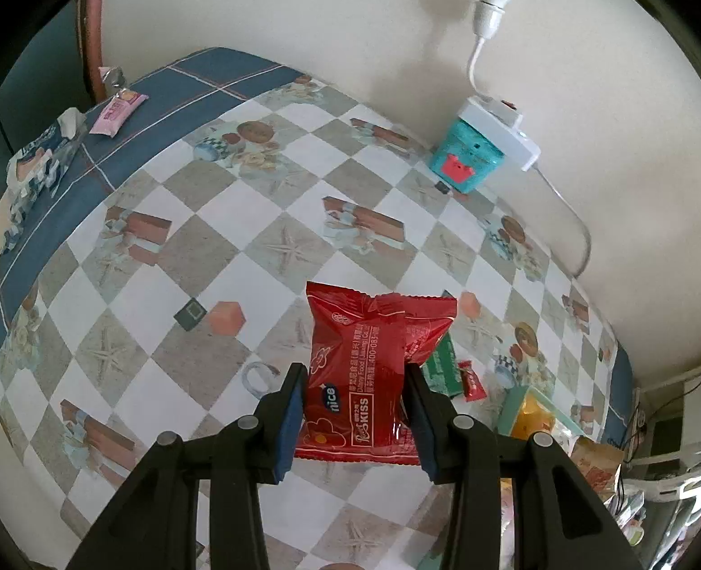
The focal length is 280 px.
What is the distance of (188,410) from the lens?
17.1 centimetres

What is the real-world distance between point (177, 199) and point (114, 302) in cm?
12.0

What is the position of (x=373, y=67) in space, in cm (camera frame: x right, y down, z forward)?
(3.5, -34.5, 33.8)

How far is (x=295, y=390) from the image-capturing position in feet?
0.30

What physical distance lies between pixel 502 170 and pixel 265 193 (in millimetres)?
348

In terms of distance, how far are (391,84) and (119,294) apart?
1.477 ft

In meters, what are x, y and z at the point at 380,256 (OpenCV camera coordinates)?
(0.030, -0.028, 0.276)

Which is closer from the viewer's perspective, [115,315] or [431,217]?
[115,315]

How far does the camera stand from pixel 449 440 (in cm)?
6.6

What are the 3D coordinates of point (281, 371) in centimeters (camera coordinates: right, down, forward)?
(-5.5, 6.8, 20.6)

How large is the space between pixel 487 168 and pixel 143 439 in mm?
467

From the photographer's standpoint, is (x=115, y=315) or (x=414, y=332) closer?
(x=414, y=332)

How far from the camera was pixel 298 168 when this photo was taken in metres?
0.29

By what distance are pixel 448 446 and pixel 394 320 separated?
0.05m

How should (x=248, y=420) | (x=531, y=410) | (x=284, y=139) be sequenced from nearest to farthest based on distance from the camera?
1. (x=248, y=420)
2. (x=531, y=410)
3. (x=284, y=139)

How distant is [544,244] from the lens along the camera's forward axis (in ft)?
1.27

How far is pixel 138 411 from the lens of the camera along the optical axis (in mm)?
155

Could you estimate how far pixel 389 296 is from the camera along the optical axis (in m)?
0.12

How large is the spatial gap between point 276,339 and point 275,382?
35mm

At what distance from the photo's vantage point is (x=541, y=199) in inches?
13.84

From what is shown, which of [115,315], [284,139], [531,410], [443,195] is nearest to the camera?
[115,315]

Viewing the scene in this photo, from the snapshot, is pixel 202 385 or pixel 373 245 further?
pixel 373 245

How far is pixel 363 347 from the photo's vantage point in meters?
0.10
